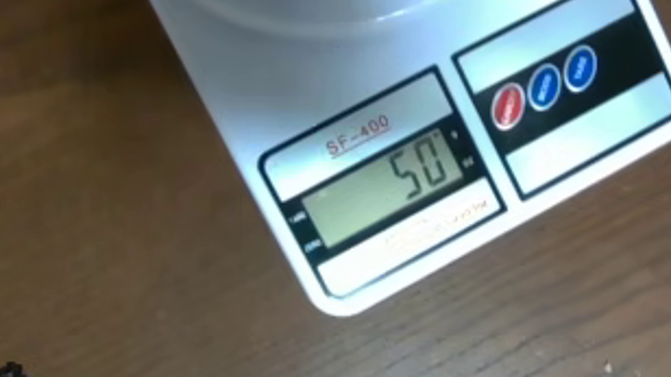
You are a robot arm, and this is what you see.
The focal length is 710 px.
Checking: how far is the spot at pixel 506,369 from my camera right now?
The z-distance from the camera to the spot at pixel 506,369 is 25.3 cm.

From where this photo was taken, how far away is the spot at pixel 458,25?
The depth at the spot at pixel 458,25 is 23.3 cm.

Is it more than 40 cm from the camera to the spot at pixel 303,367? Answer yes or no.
No.

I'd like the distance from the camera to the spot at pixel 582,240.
The distance from the camera to the spot at pixel 582,240 comes out to 25.4 cm.

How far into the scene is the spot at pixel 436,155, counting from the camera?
The spot at pixel 436,155 lies at roughly 23.6 cm from the camera.

